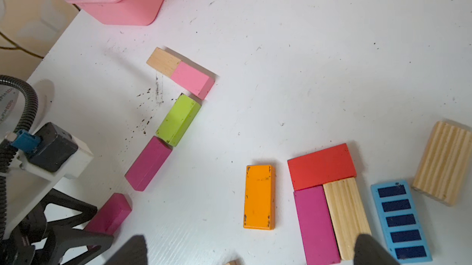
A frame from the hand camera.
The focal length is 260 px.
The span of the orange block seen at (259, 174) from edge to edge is 30 millimeters.
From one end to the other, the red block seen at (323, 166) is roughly 59 millimeters.
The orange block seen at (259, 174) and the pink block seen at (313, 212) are 62 millimeters apart.
